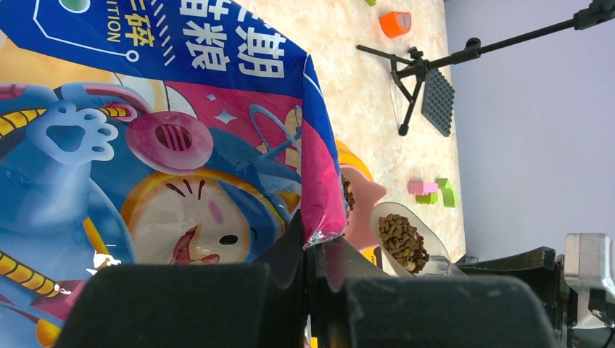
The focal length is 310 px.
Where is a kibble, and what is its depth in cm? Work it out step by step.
Position in the image: (402, 239)
Edge pixels: (389, 253), (416, 229)
Size in pixels = √((416 - 389)² + (253 - 229)²) = 36 px
Actual size ≈ 3.7 cm
Distance from the camera = focal length · actual size / size in pixels = 310 · 3.7 / 36 = 31.9 cm
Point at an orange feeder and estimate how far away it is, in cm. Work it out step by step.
Position in the image: (396, 21)
Edge pixels: (382, 28), (411, 17)
Size in pixels = √((411 - 382)² + (28 - 17)²) = 31 px
Actual size ≈ 5.9 cm
Distance from the camera = focal length · actual size / size in pixels = 310 · 5.9 / 31 = 59.0 cm
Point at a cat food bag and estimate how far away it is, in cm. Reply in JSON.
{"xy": [170, 155], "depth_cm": 15.7}
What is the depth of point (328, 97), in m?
0.47
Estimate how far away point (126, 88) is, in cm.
15.8
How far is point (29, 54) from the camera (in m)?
0.14
